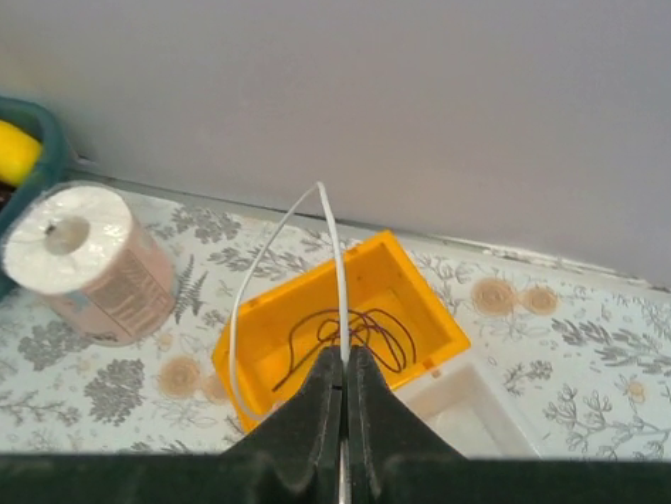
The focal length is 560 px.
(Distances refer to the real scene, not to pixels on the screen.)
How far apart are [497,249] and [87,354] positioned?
40.5cm

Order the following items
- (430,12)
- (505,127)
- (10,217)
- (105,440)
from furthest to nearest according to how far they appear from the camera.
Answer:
(10,217) → (105,440) → (505,127) → (430,12)

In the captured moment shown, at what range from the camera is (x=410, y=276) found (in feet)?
1.410

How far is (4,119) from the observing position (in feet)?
2.048

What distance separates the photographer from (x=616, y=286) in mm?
486

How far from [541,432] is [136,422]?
1.117ft

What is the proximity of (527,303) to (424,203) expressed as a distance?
130 millimetres

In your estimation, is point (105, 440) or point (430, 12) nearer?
point (430, 12)

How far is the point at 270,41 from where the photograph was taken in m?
0.430

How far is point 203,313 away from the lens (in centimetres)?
53.3

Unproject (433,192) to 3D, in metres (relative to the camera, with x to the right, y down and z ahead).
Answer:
(0.089, -0.054, 0.507)

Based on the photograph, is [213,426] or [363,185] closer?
[213,426]

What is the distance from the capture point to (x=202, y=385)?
0.492 m

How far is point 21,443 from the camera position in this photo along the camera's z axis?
48.7cm

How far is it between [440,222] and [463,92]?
0.159 metres

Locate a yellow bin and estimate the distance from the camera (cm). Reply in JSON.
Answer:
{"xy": [270, 313], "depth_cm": 44.9}

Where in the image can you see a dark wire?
(373,327)

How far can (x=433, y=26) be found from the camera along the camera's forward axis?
14.62 inches

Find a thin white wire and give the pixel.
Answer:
[341,287]

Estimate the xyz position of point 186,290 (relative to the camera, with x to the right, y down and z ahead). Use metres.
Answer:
(-0.146, 0.038, 0.550)
